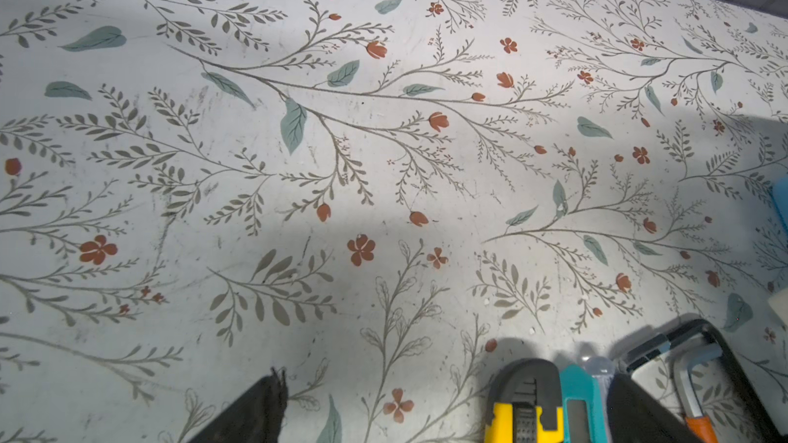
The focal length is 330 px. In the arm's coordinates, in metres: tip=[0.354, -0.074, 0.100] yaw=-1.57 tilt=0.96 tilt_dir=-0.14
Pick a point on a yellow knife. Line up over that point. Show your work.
Yellow knife: pixel (525, 431)
Going straight down, the gripper lands at: (406, 393)
Offset right in the picture ≈ 0.057 m
Offset up in the picture ≈ -0.016 m
Picture right, in the arm's axes = (cos(yaw), sin(yaw)) = (cos(-1.57), sin(-1.57)) = (0.001, -1.000)
Picture up, in the arm's axes = (-sin(yaw), cos(yaw)) = (1.000, 0.001)
Move = offset right × picture right + offset up × picture up = 0.057 × (0.001, -1.000) + (-0.016) × (1.000, 0.001) = (-0.016, -0.057) m
Goal = tip + move = (0.354, -0.074) + (-0.016, -0.057) = (0.338, -0.131) m
Length of the move = √((-0.016)² + (-0.057)²) = 0.059 m
Already lined up (within 0.02 m)? 0.059 ≥ 0.02, so no
